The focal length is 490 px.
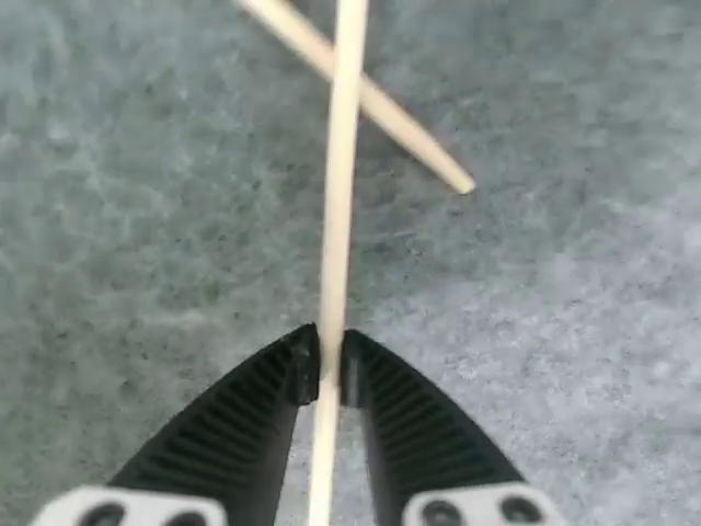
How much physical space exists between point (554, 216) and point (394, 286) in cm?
4.6

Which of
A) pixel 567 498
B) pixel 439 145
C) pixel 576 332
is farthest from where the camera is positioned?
pixel 567 498

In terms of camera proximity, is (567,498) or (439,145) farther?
(567,498)

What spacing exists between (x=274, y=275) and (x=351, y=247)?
0.02m

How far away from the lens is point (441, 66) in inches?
4.56

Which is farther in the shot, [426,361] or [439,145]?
[426,361]

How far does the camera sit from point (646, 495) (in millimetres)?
170

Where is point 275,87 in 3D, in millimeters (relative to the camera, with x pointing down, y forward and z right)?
(-41, 115, -20)

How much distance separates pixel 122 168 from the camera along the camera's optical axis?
0.12m

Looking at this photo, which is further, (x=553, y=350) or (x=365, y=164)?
(x=553, y=350)

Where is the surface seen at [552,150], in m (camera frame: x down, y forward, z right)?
(-0.028, 0.125, 0.048)

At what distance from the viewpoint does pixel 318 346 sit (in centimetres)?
12.7

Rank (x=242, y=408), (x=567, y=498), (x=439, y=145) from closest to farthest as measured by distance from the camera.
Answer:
1. (x=242, y=408)
2. (x=439, y=145)
3. (x=567, y=498)

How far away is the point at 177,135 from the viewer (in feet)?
0.38

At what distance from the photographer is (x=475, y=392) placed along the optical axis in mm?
150

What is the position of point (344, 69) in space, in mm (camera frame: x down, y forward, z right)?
(-42, 108, -4)

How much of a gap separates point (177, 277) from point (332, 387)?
5.0cm

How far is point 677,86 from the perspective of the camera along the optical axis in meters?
0.12

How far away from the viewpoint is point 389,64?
0.376 ft

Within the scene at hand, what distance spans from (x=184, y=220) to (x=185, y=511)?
73mm

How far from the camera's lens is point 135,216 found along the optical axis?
4.84 inches

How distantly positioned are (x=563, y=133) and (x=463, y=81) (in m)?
0.03
